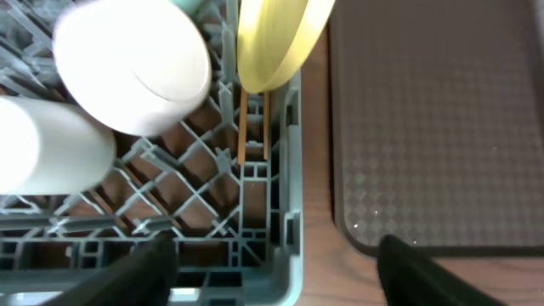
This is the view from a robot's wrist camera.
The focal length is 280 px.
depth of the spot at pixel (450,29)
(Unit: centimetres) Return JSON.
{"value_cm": 37}
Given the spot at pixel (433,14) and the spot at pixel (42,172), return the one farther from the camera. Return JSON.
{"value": "spot at pixel (433,14)"}
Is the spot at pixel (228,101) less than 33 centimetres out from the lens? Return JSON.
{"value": true}
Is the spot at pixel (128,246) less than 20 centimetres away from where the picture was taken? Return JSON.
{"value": false}
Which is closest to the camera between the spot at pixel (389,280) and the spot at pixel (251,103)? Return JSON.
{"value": "spot at pixel (389,280)"}
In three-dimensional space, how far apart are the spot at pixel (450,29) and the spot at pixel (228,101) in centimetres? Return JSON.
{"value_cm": 34}
